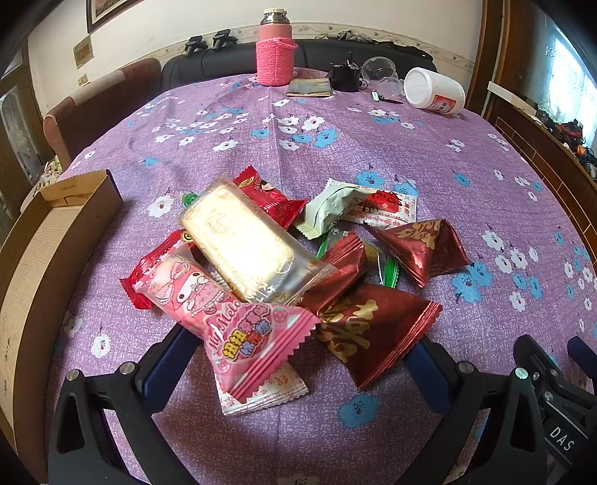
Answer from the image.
Depth check: is the surface at (478, 333) in front of the pink packet at (231, 321) from the camera's point of view? (Y/N) -> N.
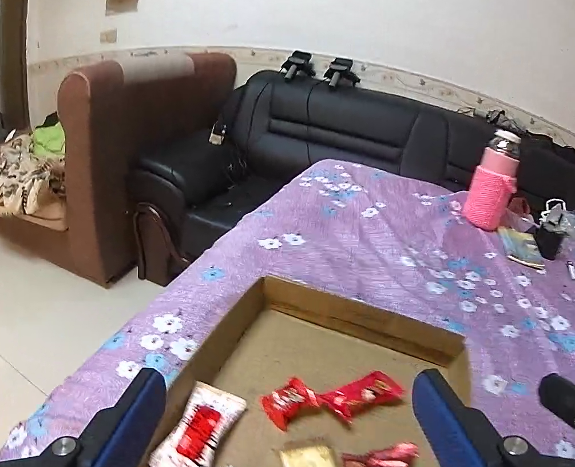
Depth check: is the small book at (524, 246) in front of the black sofa at (350, 131) from the camera's point of view? (Y/N) -> Y.
